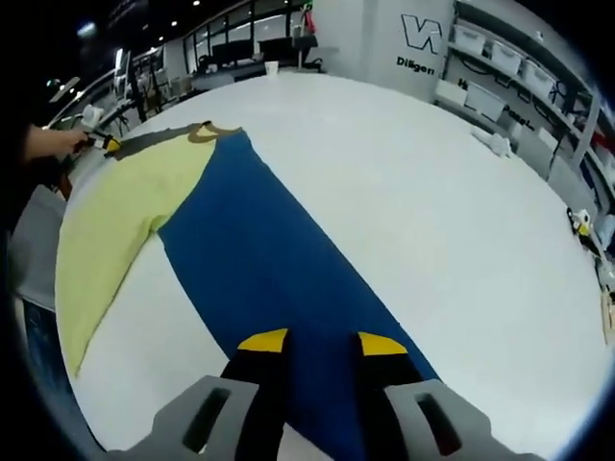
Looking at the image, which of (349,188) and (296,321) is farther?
(349,188)

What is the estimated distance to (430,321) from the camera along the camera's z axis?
0.128 meters

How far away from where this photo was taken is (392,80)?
5.691 ft

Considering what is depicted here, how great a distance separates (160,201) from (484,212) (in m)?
0.418

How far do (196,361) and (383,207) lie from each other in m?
0.210

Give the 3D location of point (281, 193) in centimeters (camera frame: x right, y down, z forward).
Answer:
(-3.7, -4.6, 19.7)

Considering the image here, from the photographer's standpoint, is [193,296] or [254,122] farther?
[254,122]

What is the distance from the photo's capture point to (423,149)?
29.2 centimetres

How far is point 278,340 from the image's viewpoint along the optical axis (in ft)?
0.314

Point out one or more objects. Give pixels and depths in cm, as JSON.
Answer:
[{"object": "collar", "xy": [205, 130], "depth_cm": 30.7}, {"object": "blue sleeve", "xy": [270, 269], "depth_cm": 14.8}]

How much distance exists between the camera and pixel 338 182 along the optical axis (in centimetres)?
21.4

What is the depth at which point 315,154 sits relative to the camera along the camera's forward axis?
250mm

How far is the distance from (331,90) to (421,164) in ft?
1.475

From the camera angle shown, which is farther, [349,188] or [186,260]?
[349,188]

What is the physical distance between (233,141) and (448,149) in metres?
0.391

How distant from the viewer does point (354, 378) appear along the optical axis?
9.7 centimetres

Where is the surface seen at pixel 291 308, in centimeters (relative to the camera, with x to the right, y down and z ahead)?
(-1.8, 4.6, 13.0)

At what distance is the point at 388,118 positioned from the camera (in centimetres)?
37.4
